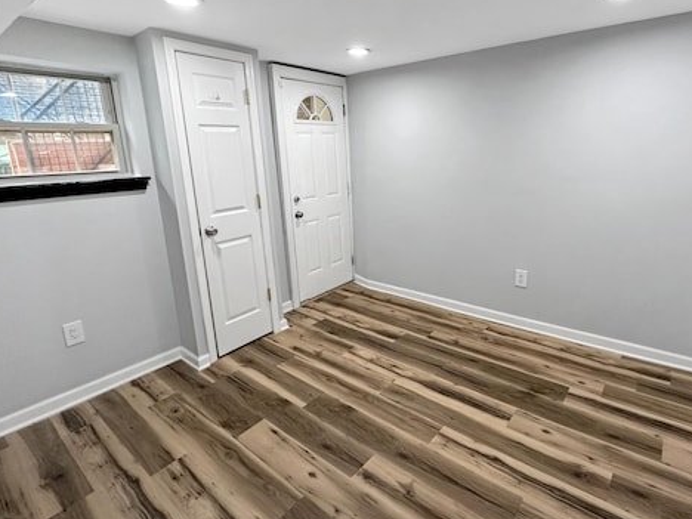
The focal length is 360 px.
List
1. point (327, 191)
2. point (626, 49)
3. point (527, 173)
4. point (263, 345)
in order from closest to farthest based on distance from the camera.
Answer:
point (626, 49)
point (527, 173)
point (263, 345)
point (327, 191)

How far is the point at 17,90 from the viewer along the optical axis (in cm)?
218

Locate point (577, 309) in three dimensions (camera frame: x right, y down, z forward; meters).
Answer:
(1.73, 0.37, 2.53)

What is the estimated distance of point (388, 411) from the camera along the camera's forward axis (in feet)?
7.05

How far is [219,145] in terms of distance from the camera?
8.54 feet

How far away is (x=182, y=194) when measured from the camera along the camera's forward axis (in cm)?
250

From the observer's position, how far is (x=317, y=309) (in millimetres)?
3559

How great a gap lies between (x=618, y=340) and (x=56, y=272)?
3.61m

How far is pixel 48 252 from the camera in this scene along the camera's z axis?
2.32 meters

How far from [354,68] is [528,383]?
2.92 m

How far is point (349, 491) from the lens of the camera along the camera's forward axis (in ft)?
5.59

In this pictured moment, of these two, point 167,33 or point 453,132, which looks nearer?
point 167,33

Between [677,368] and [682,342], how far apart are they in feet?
0.58

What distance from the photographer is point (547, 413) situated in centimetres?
197

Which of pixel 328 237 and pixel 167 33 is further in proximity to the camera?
pixel 328 237

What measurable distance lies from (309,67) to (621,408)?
339cm

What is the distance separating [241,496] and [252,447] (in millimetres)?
276

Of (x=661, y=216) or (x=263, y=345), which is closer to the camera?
(x=661, y=216)

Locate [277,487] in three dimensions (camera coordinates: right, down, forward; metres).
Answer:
(-0.28, 1.00, 1.77)

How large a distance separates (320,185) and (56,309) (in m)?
2.11

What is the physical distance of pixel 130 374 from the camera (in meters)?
2.73

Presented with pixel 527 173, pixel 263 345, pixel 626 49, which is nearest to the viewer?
pixel 626 49

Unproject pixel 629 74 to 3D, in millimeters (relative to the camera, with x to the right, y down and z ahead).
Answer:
(1768, -1152, 1946)
